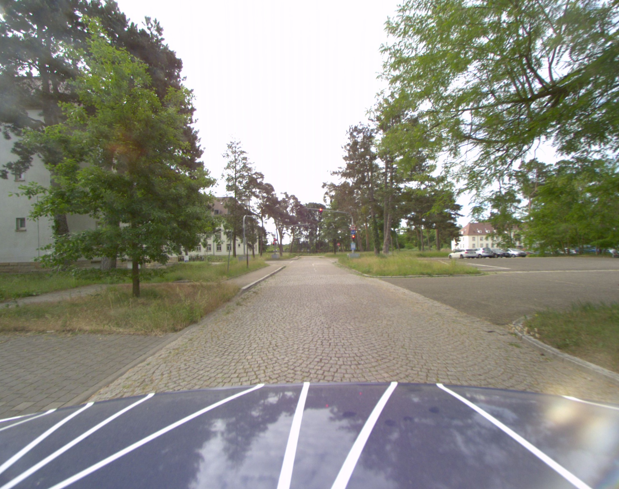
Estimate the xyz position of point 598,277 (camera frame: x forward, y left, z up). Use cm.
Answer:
(1371, -1513, -174)

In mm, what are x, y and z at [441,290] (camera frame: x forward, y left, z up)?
(10293, -5238, -1844)

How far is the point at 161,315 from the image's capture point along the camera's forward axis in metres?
5.98

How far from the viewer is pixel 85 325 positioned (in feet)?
18.6

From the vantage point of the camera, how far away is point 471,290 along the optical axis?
10.3 metres

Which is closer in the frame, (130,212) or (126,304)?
(130,212)

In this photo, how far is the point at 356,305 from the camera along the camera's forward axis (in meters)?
7.88

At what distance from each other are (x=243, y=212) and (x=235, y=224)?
338 centimetres

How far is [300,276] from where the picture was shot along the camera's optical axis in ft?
54.6

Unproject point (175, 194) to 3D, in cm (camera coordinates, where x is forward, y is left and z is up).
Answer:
(807, 419, 155)

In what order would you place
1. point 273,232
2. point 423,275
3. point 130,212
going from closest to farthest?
point 130,212 < point 423,275 < point 273,232

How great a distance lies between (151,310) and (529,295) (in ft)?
39.6

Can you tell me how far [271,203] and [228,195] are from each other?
8.71 m

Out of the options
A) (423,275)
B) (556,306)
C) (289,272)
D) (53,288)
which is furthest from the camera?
(289,272)

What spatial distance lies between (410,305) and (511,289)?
5.18 metres

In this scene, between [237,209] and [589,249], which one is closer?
[589,249]

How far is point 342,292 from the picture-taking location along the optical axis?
401 inches

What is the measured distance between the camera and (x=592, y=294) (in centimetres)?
896

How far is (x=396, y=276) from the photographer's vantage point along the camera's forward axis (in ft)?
49.4

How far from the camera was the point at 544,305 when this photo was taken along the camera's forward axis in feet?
24.6

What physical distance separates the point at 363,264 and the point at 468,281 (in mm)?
7322

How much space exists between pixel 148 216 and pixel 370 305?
271 inches

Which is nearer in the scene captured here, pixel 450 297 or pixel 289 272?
pixel 450 297
